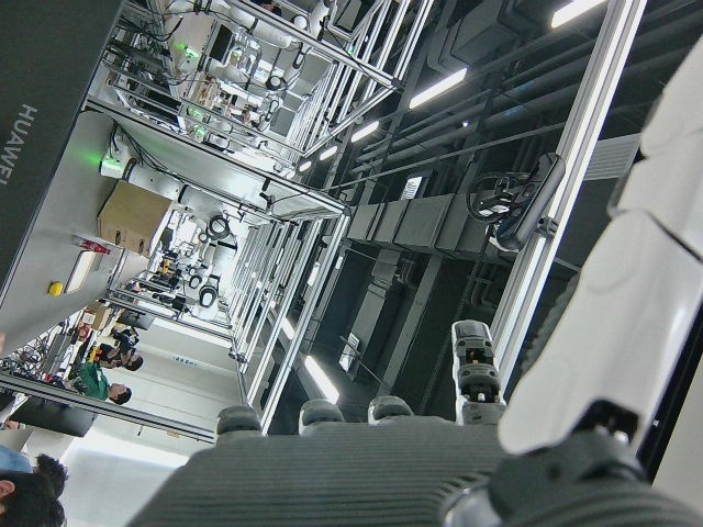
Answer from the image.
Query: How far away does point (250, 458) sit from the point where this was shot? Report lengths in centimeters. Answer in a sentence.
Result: In this image, the depth of point (250, 458) is roughly 10.0 cm.
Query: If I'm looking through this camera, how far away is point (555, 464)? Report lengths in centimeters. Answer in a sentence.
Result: Point (555, 464) is at a depth of 8.0 cm.
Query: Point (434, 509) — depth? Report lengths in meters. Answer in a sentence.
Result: In camera coordinates, point (434, 509) has a depth of 0.090 m.
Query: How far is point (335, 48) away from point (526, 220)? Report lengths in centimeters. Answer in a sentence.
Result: The actual distance between point (335, 48) and point (526, 220) is close to 186.5 cm.
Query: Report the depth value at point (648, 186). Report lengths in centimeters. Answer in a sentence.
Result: Point (648, 186) is at a depth of 9.0 cm.
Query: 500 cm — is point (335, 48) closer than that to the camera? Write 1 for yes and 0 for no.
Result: 1
